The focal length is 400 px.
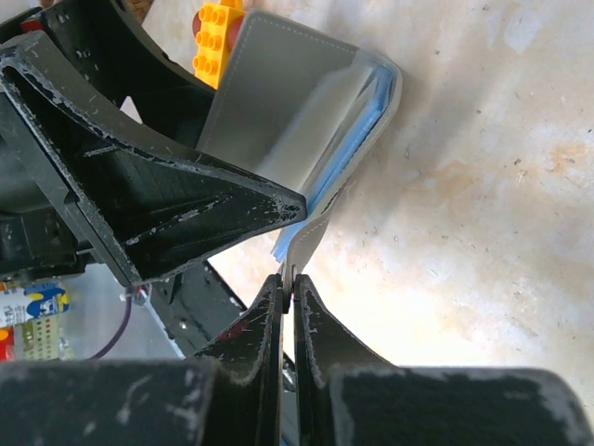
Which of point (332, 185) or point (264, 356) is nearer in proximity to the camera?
point (264, 356)

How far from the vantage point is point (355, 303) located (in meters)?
0.249

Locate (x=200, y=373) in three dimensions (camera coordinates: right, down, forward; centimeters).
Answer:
(-0.8, 1.2, 3.3)

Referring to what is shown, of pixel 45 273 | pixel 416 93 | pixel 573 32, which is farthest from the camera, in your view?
pixel 45 273

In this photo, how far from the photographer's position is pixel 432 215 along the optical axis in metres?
0.203

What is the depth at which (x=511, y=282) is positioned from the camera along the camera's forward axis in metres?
0.179

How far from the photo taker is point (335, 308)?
0.859 ft

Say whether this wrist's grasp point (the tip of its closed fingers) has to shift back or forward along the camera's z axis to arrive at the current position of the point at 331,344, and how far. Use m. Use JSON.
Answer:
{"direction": "back", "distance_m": 0.067}

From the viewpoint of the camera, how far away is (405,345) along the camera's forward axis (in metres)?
0.226

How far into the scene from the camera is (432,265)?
0.206 meters

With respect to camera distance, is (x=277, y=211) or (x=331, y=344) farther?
(x=277, y=211)

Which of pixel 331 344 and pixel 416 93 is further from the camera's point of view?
pixel 416 93

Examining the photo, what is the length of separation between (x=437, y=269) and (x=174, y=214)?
132mm

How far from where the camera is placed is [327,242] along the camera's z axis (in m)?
0.259

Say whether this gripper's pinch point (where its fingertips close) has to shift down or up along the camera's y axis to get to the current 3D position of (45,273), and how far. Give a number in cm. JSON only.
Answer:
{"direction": "down", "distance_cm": 2.5}

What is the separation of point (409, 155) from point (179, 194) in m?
0.118

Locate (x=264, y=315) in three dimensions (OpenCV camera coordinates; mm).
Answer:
(-8, 23, 100)

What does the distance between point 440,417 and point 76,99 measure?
0.136 m

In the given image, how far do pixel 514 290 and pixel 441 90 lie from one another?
0.099 metres

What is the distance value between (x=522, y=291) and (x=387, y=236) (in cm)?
7.3

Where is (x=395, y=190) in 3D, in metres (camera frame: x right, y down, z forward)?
(0.054, -0.017, 0.217)

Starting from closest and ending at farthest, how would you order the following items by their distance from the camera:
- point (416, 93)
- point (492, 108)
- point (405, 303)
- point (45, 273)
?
1. point (492, 108)
2. point (416, 93)
3. point (405, 303)
4. point (45, 273)

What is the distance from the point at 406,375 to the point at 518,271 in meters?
0.170

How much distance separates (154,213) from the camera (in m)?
0.164

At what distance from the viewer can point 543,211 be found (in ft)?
0.544

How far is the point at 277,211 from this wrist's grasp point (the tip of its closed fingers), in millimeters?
34

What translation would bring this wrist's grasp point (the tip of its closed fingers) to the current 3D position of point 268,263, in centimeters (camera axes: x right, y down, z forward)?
(-1.9, 0.9, 16.0)
